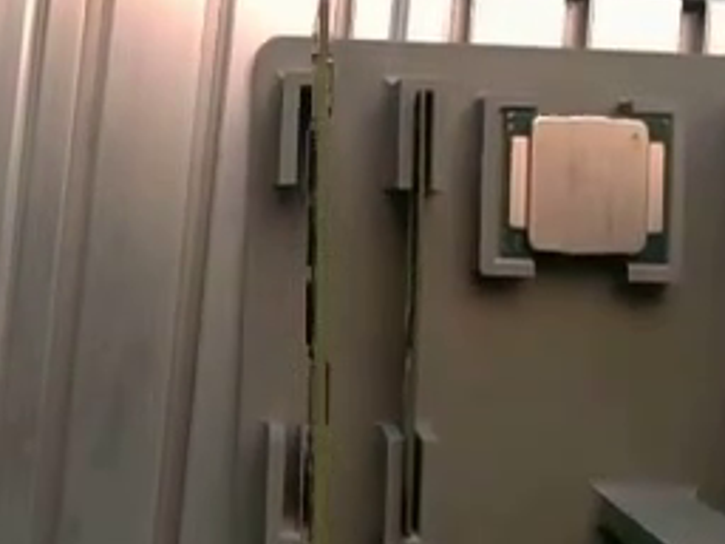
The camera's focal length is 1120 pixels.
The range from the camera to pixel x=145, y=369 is 363 millimeters.
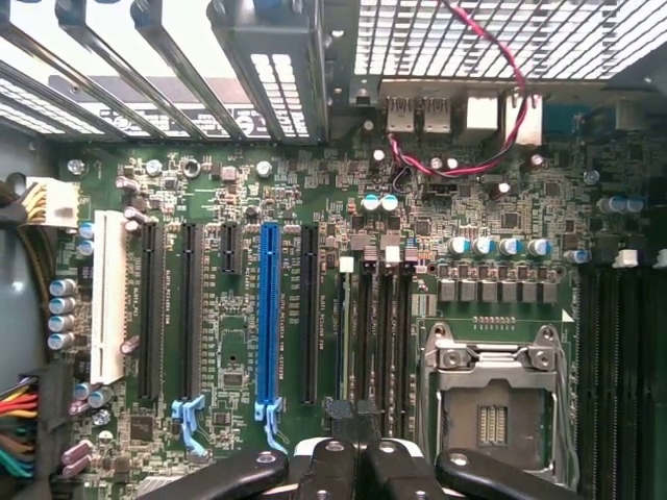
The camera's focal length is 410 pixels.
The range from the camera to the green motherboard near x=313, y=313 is 208 millimeters.
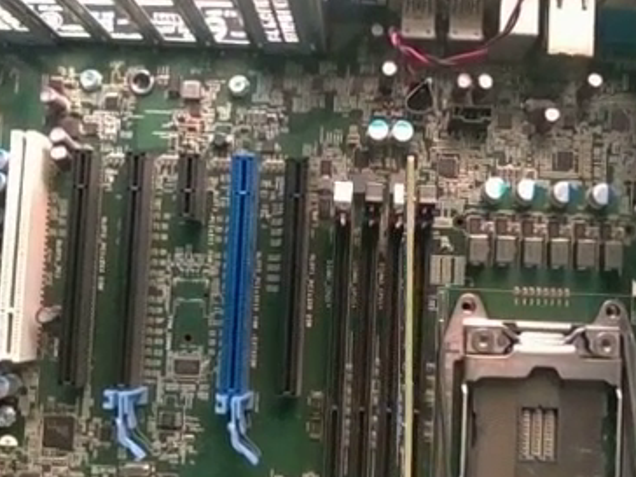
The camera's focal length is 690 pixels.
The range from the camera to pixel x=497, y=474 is 251 millimeters.
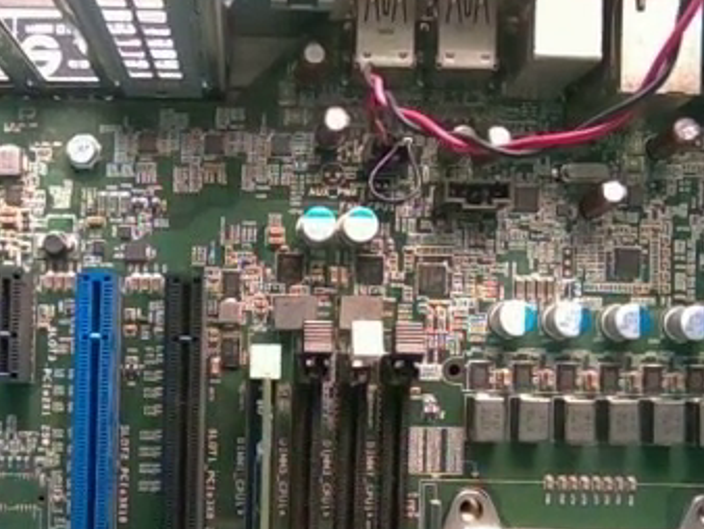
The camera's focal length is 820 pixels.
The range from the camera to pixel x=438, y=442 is 195 millimeters.
